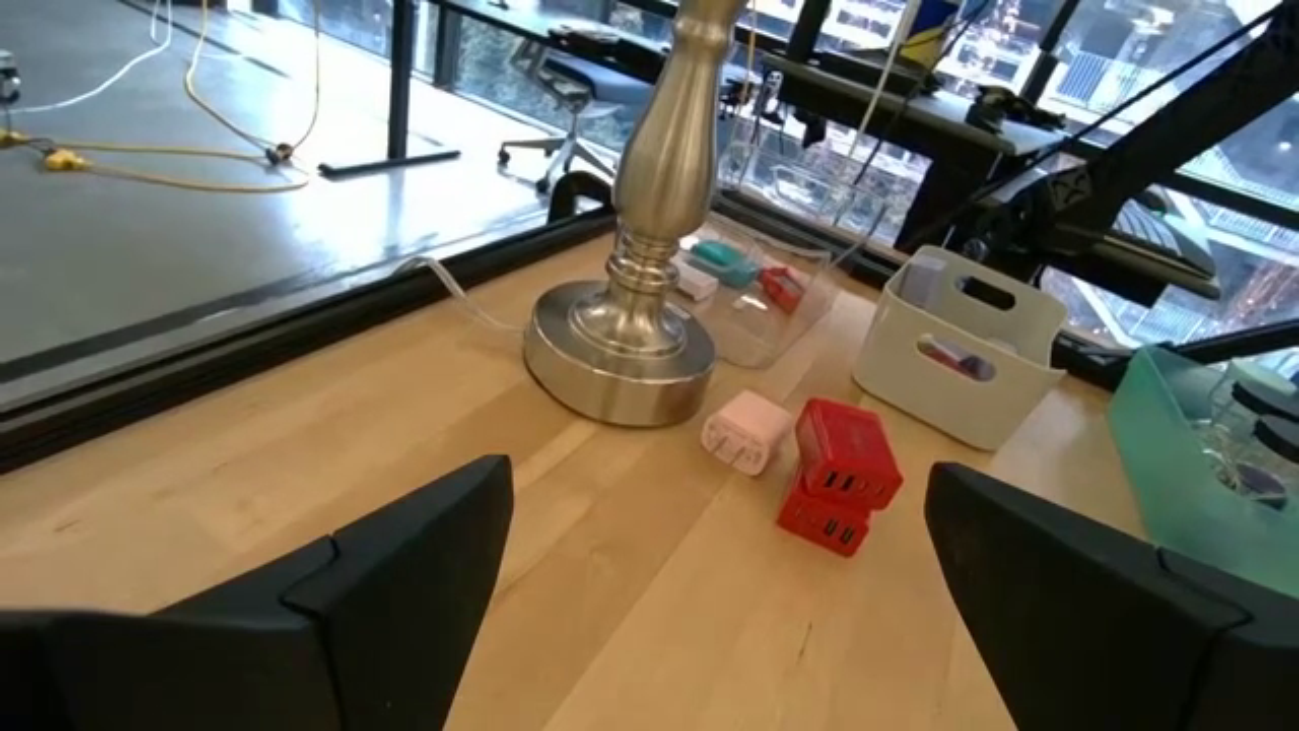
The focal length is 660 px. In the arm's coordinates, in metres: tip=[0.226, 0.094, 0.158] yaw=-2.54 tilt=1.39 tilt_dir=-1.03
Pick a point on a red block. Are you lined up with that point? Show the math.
Red block: pixel (837, 472)
Spot straight below the gripper: below the picture
Offset right in the picture ≈ 0.123 m
Offset up in the picture ≈ 0.184 m
Picture right, in the arm's axes = (cos(yaw), sin(yaw)) = (cos(-2.54), sin(-2.54)) = (-0.824, -0.566)
Picture up, in the arm's axes = (-sin(yaw), cos(yaw)) = (0.566, -0.824)
Move = offset right · picture right + offset up · picture up = 0.123 · (-0.824, -0.566) + 0.184 · (0.566, -0.824) = (0.003, -0.221) m
New position = tip + move = (0.226, 0.094) + (0.003, -0.221) = (0.229, -0.127) m
Distance to move = √(0.003² + (-0.221)²) = 0.221 m
Lined up (within 0.02 m)? 0.221 ≥ 0.02, so no
